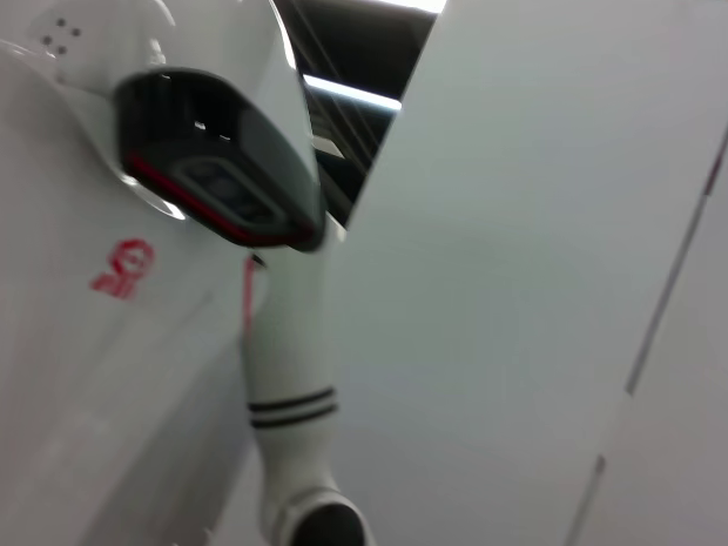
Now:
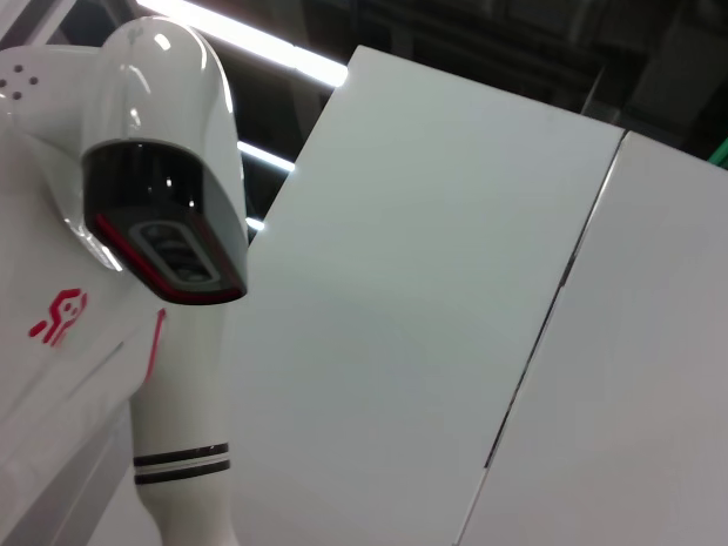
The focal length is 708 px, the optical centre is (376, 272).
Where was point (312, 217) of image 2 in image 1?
[421, 155]
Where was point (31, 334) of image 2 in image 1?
[94, 287]
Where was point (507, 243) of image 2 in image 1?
[637, 160]
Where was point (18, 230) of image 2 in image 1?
[62, 182]
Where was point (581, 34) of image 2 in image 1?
out of view
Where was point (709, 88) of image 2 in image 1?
out of view
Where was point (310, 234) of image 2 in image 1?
[420, 173]
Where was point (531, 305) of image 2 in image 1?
[668, 226]
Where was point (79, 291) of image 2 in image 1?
[141, 242]
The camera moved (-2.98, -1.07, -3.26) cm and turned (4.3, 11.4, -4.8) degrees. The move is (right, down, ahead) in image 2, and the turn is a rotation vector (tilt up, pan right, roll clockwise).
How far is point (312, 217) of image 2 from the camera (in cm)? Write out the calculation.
In image 1: (421, 155)
Lens distortion: small
With the camera's turn undone = (421, 155) rotated by (-4.3, -11.4, 4.8) degrees = (287, 207)
Parallax in x = 287 - 312 = -25 px
Pixels from centre = 287 - 376 = -89 px
Depth = (focal length * move right - pixels from centre * move ahead) / parallax = (708 * (-2.98) - (-89) * (-3.26)) / (-25) = (-2109.84 - 290.14) / (-25) = -2399.98 / (-25) = 96.0 cm
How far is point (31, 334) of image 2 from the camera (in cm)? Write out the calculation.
In image 1: (94, 287)
Lens distortion: small
With the camera's turn undone = (94, 287) rotated by (-4.3, -11.4, 4.8) degrees = (-90, 312)
Parallax in x = -90 - 31 = -121 px
Pixels from centre = -90 - 376 = -466 px
Depth = (focal length * move right - pixels from centre * move ahead) / parallax = (708 * (-2.98) - (-466) * (-3.26)) / (-121) = (-2109.84 - 1519.16) / (-121) = -3629 / (-121) = 30.0 cm
